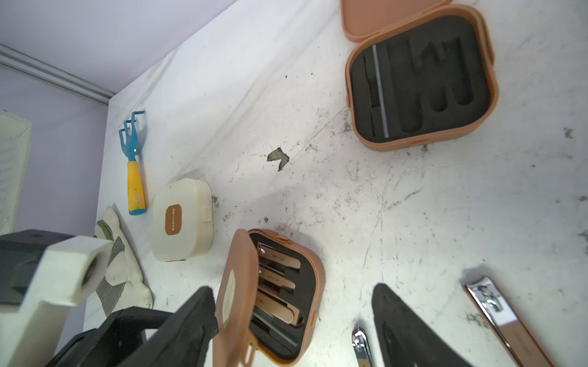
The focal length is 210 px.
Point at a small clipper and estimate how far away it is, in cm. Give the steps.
Pixel: (527, 353)
Edge pixels: (496, 335), (519, 318)
Apparent span = √((519 − 496)² + (335 − 318)²) = 29 px
True span ≈ 1.8 cm
Distance = focal length × true span ÷ apparent span = 210 × 1.8 ÷ 29 = 13.0 cm
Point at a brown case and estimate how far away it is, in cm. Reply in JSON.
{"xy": [374, 19], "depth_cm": 21.3}
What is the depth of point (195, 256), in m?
0.289
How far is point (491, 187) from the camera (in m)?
0.159
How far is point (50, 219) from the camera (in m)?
0.459
